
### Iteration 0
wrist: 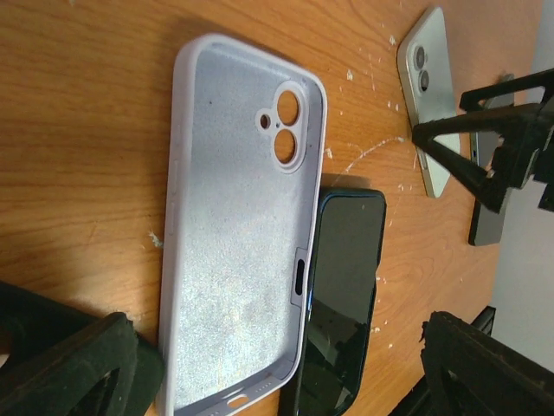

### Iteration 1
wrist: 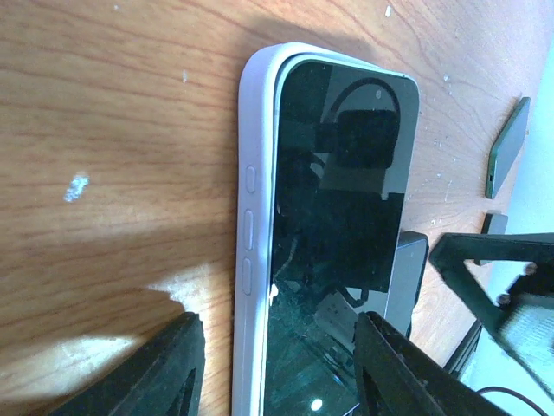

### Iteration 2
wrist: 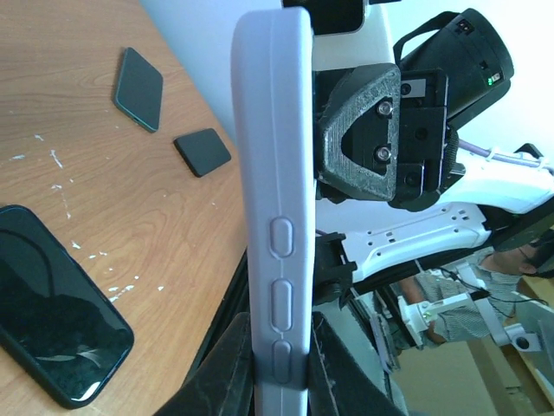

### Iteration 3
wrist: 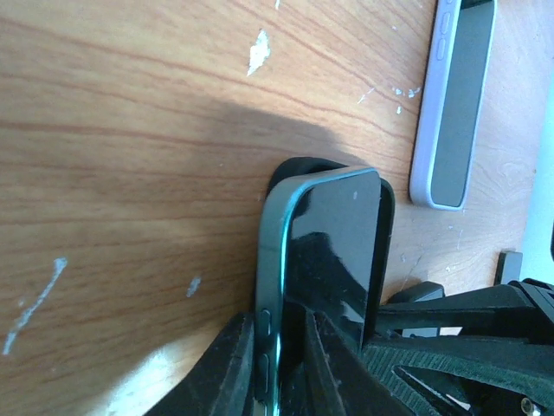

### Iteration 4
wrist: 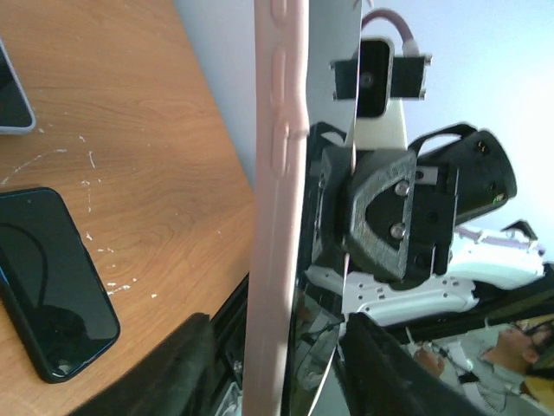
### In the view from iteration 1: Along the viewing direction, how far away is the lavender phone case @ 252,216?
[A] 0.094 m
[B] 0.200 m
A

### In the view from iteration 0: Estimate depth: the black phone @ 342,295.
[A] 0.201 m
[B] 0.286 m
A

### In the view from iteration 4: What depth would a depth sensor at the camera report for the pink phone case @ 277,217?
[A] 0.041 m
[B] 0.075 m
B

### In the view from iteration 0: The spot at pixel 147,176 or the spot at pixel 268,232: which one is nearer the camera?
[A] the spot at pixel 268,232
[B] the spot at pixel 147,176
B

